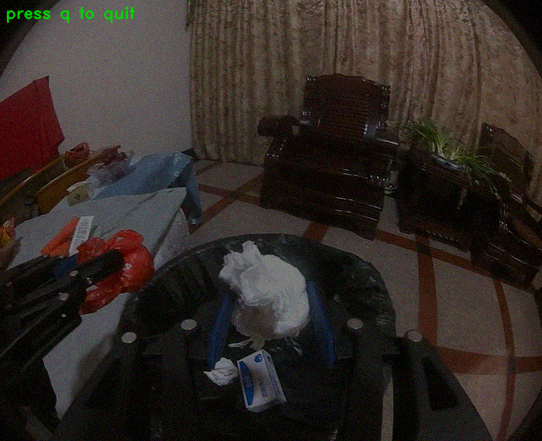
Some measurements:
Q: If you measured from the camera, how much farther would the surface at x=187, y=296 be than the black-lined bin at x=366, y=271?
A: 0.057 meters.
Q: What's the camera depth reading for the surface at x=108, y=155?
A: 0.679 meters.
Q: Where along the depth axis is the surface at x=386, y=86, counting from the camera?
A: 1.123 meters.
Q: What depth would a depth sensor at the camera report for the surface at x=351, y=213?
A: 1.152 meters.
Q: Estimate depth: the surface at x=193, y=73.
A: 1.917 meters.
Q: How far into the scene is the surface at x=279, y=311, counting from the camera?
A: 0.106 meters.
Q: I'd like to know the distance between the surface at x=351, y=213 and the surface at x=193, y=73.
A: 2.488 meters.
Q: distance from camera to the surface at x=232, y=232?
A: 1.241 meters.
